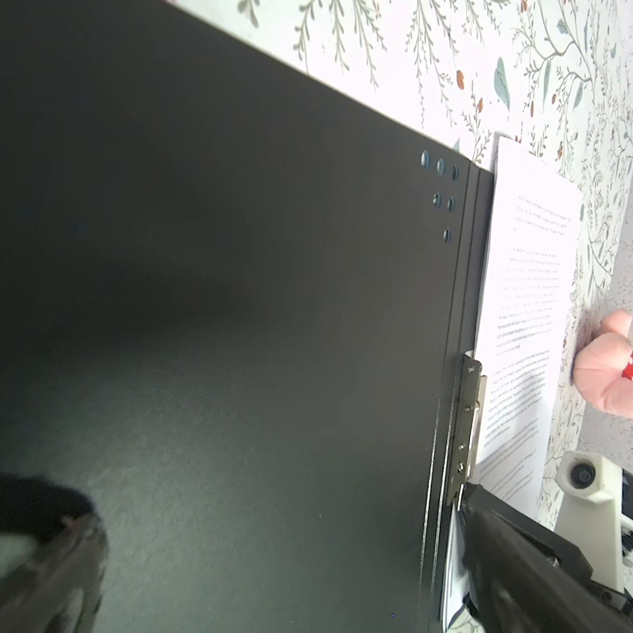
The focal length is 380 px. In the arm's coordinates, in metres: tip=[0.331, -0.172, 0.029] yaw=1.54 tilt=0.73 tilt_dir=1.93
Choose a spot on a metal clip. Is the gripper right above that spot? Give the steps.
Metal clip: pixel (473, 380)
Spot straight below the gripper: (223, 478)
Gap right in the picture ≈ 0.177 m
Gap up in the picture ≈ -0.013 m (measured parallel to the ground, though from here the point appears above the landing spot)
Picture right, in the arm's axes = (cos(yaw), sin(yaw)) = (cos(1.54), sin(1.54)) = (0.031, 1.000)
Picture up, in the arm's axes = (-sin(yaw), cos(yaw)) = (-1.000, 0.031)
Move = gap right × picture right + gap up × picture up = 0.177 × (0.031, 1.000) + (-0.013) × (-1.000, 0.031) = (0.018, 0.177) m
Goal = tip + move = (0.331, -0.172) + (0.018, 0.177) = (0.349, 0.005) m
Length of the move = √(0.018² + 0.177²) = 0.178 m
Lined up (within 0.02 m)? 0.178 ≥ 0.02, so no
